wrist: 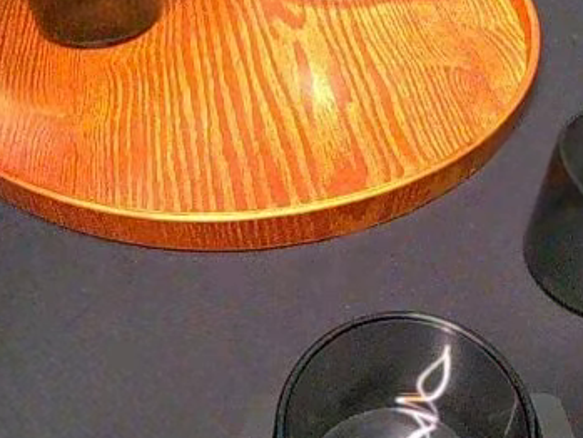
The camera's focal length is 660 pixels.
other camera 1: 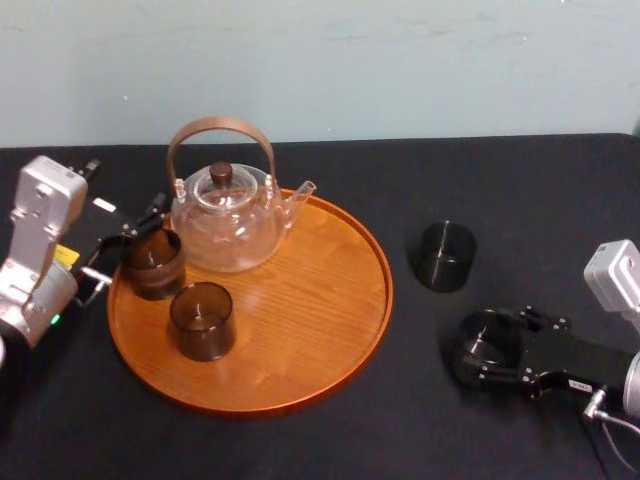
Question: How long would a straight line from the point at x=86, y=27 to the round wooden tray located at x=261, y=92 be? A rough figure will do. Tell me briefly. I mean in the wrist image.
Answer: The distance is about 10cm.

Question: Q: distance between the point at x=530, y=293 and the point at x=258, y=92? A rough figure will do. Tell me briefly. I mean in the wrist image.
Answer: About 17cm apart.

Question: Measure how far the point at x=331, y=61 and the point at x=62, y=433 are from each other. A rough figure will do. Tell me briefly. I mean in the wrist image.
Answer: Approximately 22cm.

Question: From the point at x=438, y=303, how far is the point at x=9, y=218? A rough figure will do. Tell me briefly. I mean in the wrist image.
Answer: Straight line: 18cm.

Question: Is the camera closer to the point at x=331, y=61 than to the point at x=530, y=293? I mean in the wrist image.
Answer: no

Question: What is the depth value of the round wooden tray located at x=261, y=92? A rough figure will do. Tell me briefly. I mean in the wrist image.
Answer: Around 34cm.

